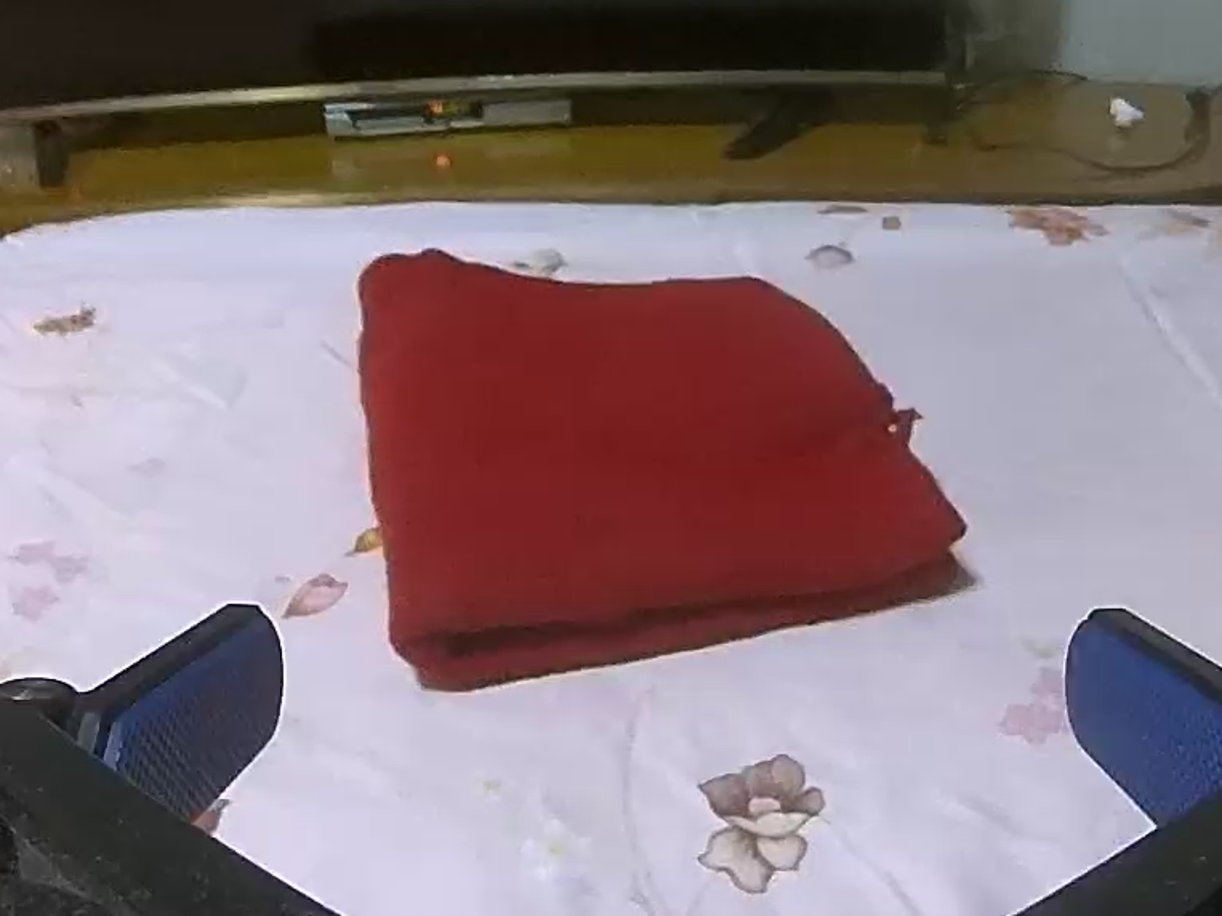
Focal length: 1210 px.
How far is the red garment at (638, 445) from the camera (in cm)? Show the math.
True size: about 22.7 cm
Edges: (370, 480), (912, 411)
Size in pixels = sqrt((912 - 370)^2 + (480 - 411)^2) = 546 px
Distance from the camera = focal length * true size / size in pixels = 1210 * 22.7 / 546 = 50.3 cm
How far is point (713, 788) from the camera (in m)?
0.366
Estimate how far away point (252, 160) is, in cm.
124.8
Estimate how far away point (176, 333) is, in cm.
64.7
